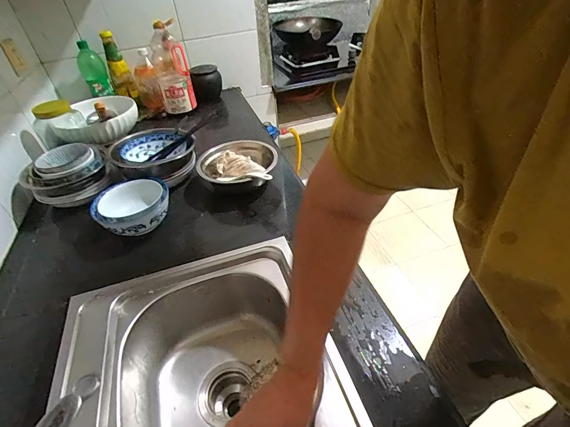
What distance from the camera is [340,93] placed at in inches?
65.50

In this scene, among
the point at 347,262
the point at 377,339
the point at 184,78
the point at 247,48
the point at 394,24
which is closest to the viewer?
the point at 394,24

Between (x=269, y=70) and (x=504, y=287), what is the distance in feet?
4.260

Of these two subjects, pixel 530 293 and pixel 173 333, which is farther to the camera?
pixel 173 333

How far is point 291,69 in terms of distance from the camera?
1609 millimetres

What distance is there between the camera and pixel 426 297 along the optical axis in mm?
1594

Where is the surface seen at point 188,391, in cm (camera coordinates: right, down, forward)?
(-17.4, 32.2, 58.3)

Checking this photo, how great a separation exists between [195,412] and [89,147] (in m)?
0.656

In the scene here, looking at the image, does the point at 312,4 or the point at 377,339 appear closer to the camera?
the point at 377,339

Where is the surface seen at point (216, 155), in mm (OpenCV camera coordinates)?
(-174, -148, 828)

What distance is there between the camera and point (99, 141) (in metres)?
1.022

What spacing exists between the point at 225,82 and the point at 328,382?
4.030ft

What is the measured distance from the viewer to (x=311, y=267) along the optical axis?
40.2 centimetres

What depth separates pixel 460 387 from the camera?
593 mm

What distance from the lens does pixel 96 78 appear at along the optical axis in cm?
114.2

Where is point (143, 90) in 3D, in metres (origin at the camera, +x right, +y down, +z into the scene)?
(-0.538, -0.467, 1.226)

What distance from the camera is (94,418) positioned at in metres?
0.424

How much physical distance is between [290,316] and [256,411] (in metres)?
0.111

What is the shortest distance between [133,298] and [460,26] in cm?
59.3

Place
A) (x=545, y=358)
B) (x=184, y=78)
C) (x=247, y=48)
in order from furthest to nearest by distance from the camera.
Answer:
(x=247, y=48) → (x=184, y=78) → (x=545, y=358)

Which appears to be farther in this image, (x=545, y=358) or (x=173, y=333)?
(x=173, y=333)

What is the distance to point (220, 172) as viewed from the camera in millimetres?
796

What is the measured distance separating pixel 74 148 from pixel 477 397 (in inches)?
40.12
